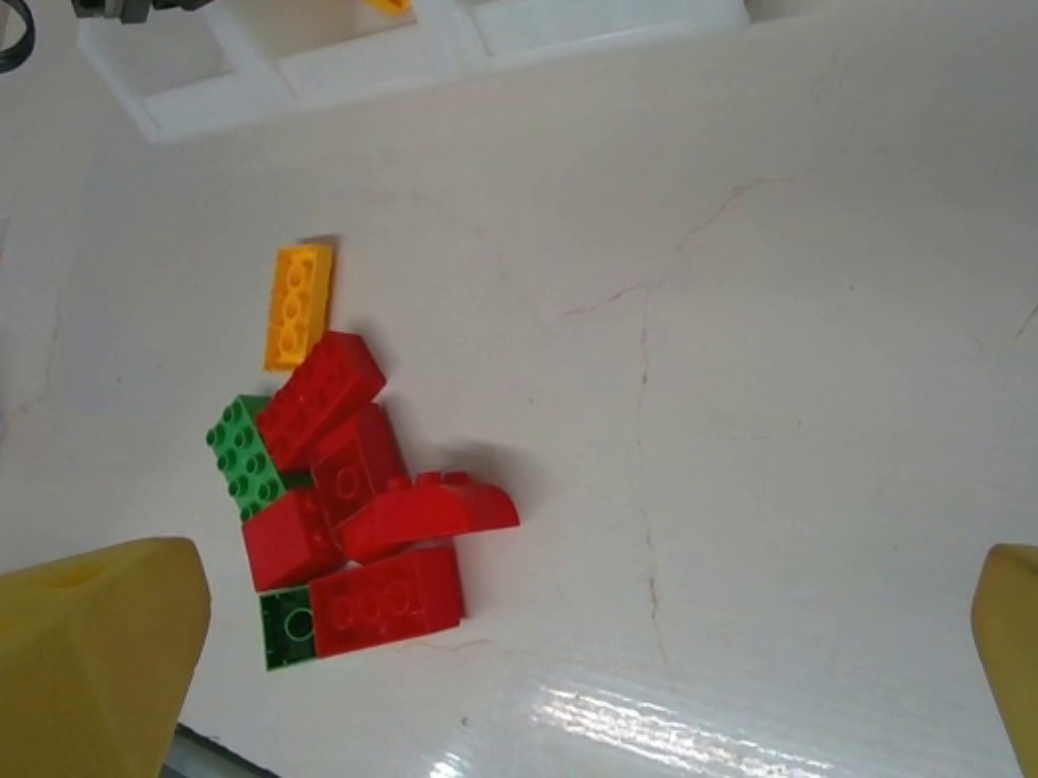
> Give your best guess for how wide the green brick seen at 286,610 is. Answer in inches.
0.9 inches
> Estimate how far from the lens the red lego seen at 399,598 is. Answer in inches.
11.9 inches
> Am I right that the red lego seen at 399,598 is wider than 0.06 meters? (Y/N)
N
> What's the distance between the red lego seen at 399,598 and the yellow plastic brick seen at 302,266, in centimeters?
16.8 centimeters
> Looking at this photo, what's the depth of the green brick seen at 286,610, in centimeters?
33.4 centimeters
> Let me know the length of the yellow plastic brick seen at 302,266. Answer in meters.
0.062 meters
